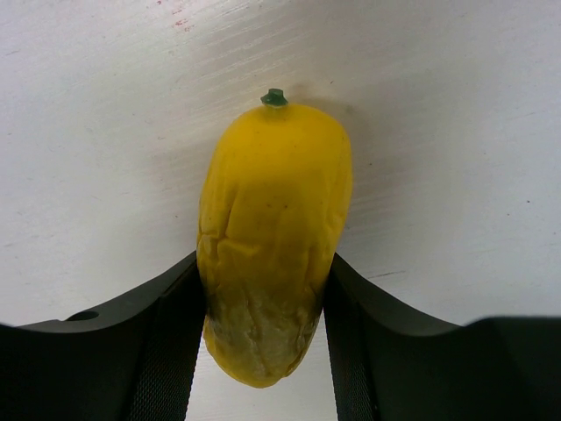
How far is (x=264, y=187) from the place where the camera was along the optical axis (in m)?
0.087

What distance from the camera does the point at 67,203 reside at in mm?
141

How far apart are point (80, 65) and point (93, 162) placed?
3.6cm

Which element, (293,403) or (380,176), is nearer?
(380,176)

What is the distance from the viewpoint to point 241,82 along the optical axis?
10.8cm

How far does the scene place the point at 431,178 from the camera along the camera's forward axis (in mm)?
125

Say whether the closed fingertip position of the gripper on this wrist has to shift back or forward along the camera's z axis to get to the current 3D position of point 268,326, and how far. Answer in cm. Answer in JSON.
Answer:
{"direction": "back", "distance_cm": 4.0}

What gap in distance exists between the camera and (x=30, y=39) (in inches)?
4.04

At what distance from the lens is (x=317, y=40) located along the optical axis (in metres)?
0.099

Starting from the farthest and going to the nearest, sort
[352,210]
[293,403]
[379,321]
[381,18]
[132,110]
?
[293,403]
[352,210]
[132,110]
[381,18]
[379,321]

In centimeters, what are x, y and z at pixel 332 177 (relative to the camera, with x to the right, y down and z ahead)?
(1.4, -1.0, 9.0)

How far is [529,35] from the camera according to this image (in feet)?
0.315

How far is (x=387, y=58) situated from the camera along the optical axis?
10.1 cm

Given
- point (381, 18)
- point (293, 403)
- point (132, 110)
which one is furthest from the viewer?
point (293, 403)

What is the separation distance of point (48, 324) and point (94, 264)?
0.102 m

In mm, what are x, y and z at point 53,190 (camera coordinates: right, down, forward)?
(-92, -10, 137)

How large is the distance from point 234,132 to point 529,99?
93 mm

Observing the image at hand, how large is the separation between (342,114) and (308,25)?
0.029 m

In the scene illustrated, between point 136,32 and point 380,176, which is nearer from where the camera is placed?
point 136,32

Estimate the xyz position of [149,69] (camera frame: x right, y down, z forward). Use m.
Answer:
(-0.041, -0.046, 0.107)

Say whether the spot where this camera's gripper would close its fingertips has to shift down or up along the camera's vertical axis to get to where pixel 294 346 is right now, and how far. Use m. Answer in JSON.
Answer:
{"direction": "down", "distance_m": 0.028}

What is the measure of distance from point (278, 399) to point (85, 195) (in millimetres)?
184

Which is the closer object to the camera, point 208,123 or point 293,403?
point 208,123

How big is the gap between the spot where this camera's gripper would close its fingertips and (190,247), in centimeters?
3.4

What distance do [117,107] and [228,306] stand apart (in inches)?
2.99

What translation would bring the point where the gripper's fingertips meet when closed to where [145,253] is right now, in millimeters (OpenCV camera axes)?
(-55, 1, 7)

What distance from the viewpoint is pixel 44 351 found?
0.152ft
